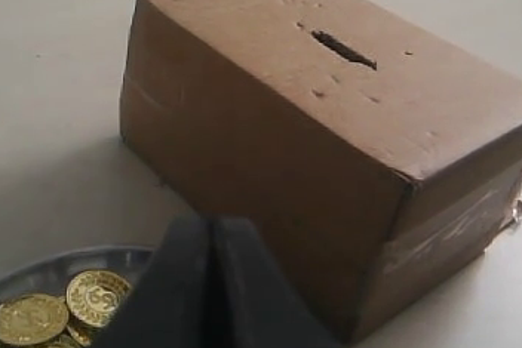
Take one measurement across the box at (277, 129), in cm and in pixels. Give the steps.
Physical size: about 22.8 cm
Edges: (128, 52), (490, 240)
Size in pixels = sqrt((490 - 128)^2 + (240 - 52)^2) = 408 px
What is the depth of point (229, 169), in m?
0.383
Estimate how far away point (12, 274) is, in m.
0.344
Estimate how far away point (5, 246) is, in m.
0.377
